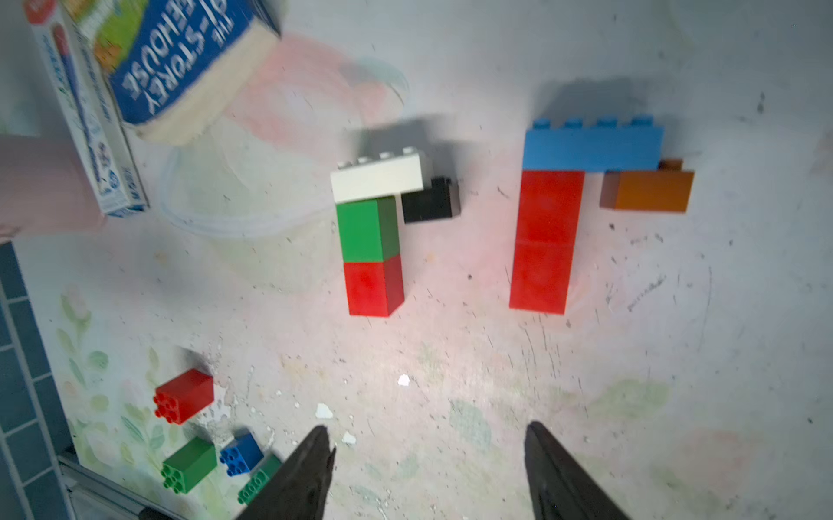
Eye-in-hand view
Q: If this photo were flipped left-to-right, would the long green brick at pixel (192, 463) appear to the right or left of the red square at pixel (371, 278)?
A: right
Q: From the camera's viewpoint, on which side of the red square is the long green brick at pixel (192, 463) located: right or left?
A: left
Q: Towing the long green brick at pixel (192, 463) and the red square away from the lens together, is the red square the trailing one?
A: yes
